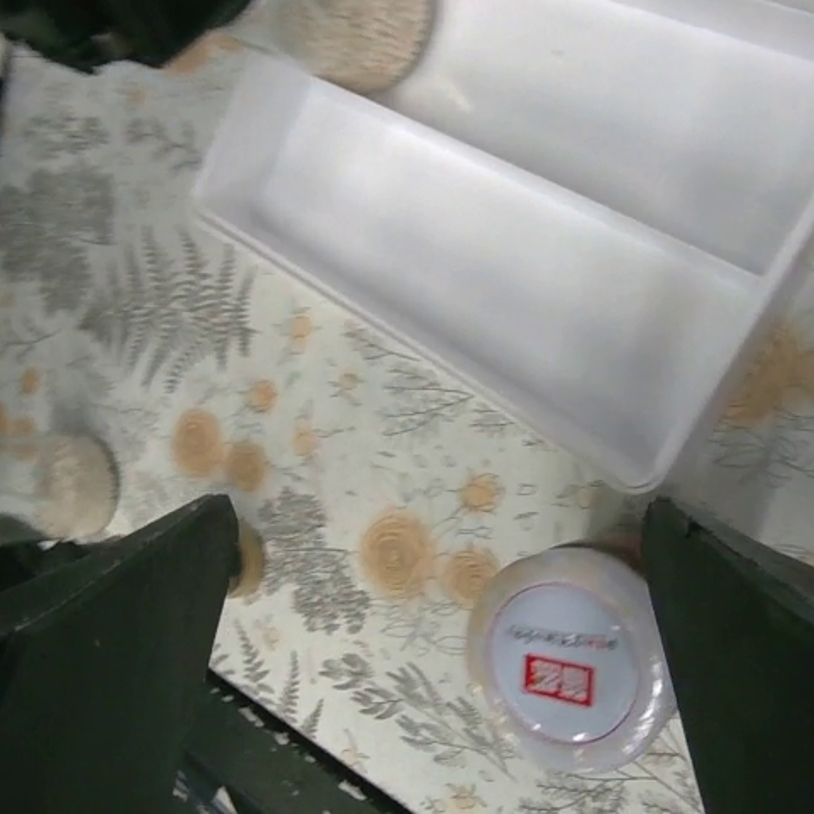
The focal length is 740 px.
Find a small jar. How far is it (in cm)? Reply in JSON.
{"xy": [565, 640], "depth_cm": 20.2}
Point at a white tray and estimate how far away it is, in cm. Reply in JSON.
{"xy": [560, 212], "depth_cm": 30.9}
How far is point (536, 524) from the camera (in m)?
0.310
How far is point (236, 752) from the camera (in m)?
0.394
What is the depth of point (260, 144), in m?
0.395
